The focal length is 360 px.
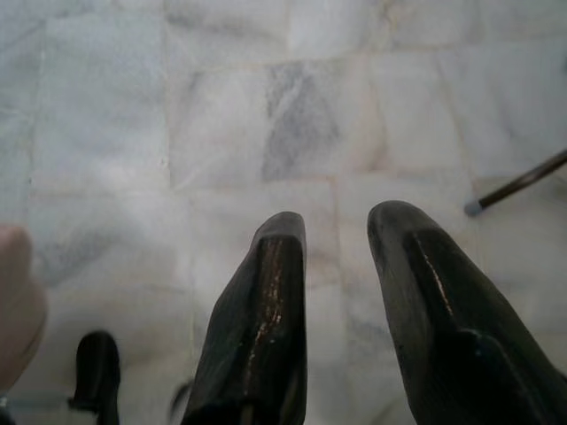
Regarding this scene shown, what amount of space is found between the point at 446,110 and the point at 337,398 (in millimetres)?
644

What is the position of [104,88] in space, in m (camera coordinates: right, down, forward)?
(-0.371, -0.242, 0.747)

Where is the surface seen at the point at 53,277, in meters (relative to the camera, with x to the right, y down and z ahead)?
(-0.433, 0.137, 0.673)

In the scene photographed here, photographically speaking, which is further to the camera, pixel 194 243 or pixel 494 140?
pixel 494 140

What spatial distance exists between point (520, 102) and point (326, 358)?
0.718m

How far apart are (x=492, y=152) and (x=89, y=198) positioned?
860mm

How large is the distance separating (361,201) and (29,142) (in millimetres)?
678

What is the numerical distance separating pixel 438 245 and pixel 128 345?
0.706 m

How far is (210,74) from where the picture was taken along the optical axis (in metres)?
0.758

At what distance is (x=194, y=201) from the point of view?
0.707 m

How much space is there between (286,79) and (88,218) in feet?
1.607

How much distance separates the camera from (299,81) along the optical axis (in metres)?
0.763

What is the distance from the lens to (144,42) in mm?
768

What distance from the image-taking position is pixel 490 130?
80.8 centimetres

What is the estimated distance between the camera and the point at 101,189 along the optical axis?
70.6cm

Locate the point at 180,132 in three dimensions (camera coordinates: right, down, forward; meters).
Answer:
(-0.210, -0.149, 0.733)

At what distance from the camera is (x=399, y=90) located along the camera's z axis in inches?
31.05

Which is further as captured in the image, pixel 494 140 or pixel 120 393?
pixel 494 140

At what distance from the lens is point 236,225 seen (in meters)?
0.701

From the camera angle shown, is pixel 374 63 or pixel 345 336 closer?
pixel 345 336

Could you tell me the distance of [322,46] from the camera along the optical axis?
30.92 inches
